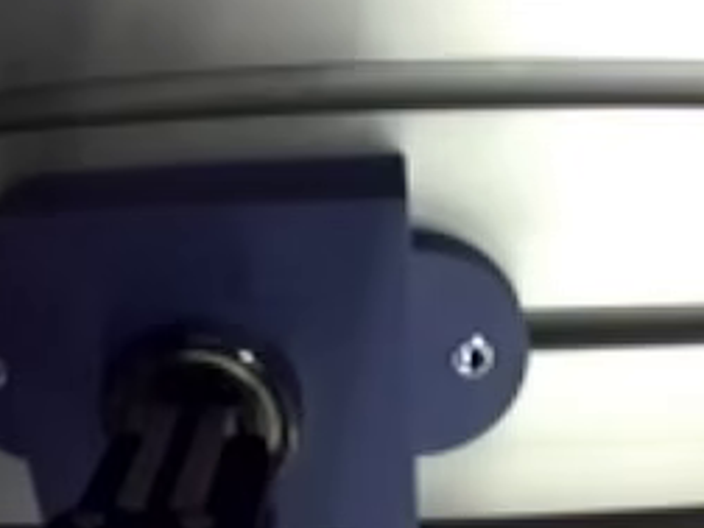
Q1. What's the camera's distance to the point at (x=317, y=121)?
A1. 19.7 cm

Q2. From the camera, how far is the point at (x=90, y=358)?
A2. 18.8 cm

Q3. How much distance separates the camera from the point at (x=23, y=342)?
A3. 18.7 cm

